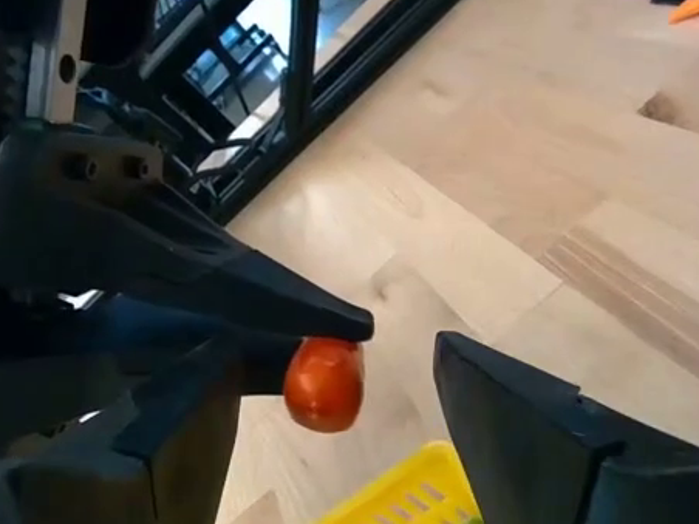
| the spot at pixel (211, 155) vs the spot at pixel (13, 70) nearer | the spot at pixel (13, 70) |
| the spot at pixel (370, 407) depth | 27.0 centimeters |
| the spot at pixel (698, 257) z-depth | 22.0 centimeters |
